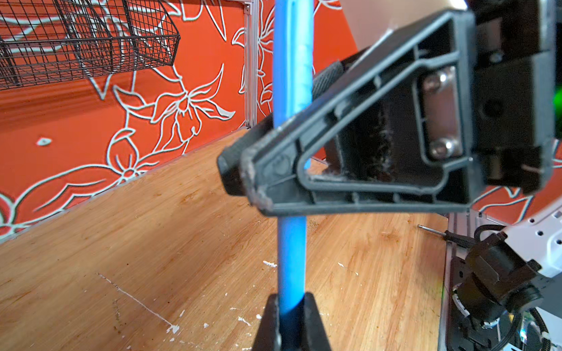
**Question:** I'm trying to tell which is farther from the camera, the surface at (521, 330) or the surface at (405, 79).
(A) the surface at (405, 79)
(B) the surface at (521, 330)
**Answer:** (B) the surface at (521, 330)

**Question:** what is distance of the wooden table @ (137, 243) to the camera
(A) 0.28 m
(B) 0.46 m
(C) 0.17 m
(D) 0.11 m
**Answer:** (B) 0.46 m

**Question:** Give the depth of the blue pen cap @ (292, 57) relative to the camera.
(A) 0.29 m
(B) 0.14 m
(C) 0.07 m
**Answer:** (C) 0.07 m

